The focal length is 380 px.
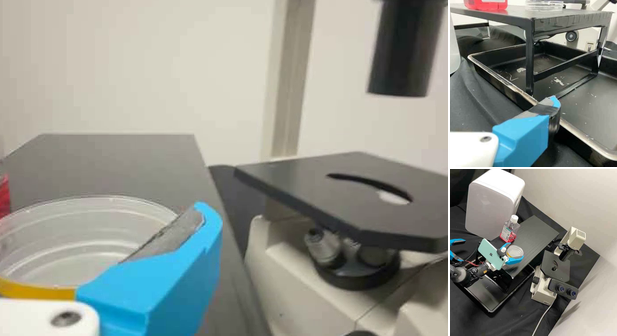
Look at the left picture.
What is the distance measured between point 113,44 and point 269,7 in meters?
0.43

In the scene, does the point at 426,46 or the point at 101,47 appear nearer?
the point at 426,46

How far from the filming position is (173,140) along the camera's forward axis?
0.61 m

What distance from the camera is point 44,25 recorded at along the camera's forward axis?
40.23 inches

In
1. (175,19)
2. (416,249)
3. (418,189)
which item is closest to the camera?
(416,249)

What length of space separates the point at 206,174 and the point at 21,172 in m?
0.20

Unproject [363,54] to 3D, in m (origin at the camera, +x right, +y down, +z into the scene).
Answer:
(0.398, -0.323, 1.134)

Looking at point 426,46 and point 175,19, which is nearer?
point 426,46

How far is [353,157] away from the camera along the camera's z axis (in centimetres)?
44.6

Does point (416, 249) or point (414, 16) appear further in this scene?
point (414, 16)

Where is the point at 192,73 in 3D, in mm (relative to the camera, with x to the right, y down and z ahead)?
(-88, -267, 1091)

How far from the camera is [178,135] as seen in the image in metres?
0.64

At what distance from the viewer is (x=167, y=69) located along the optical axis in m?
1.08

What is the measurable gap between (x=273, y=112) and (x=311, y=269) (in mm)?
174

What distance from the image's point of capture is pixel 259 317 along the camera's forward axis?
0.20 meters

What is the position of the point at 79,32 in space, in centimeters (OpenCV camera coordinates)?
(-38.6, -36.2, 103.4)

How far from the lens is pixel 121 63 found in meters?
1.06

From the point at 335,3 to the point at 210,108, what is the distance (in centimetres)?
44.2

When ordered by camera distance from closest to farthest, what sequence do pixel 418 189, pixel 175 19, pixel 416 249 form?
pixel 416 249
pixel 418 189
pixel 175 19

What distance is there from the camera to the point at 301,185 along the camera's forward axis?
33.6cm

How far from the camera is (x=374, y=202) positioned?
1.007ft

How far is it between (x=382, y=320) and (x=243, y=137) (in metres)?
0.88

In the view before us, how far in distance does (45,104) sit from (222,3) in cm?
56.2
